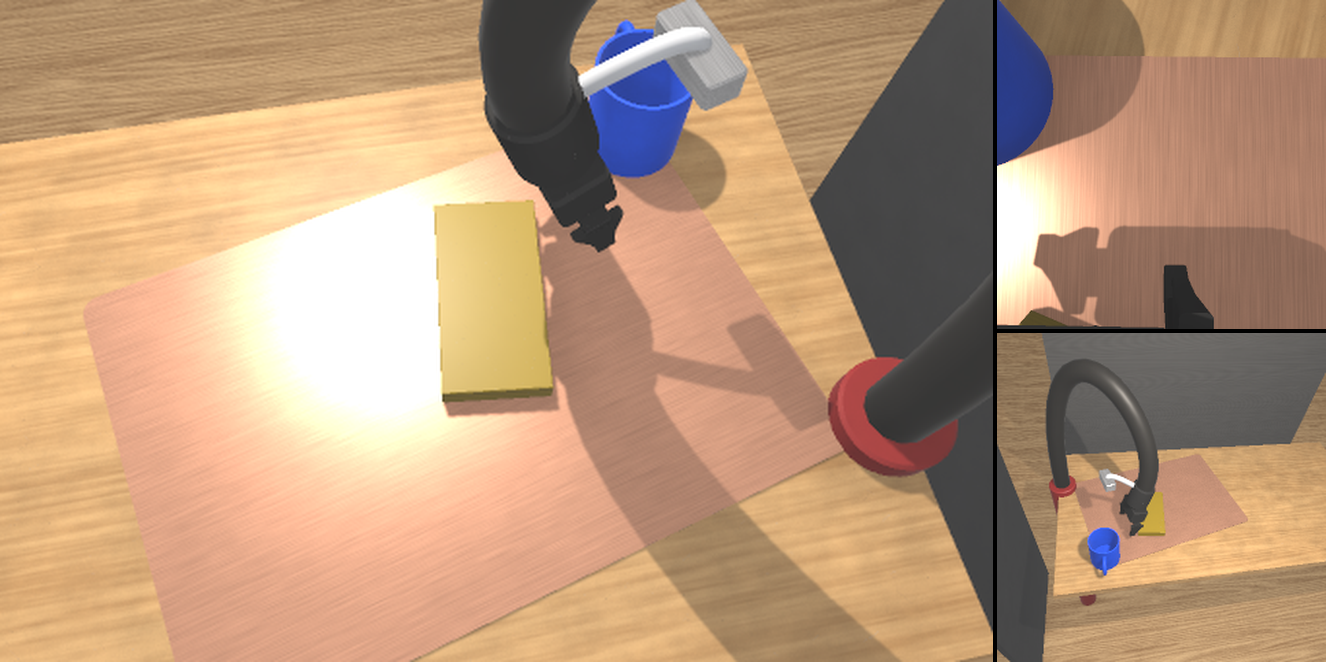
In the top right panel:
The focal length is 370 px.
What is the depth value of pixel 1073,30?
20.3 cm

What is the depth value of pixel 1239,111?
20.2 cm

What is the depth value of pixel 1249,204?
20.1 cm

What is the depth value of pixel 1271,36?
20.7 cm

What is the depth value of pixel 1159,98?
20.1 cm

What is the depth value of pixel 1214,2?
20.6 cm

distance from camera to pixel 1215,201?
20.0 cm

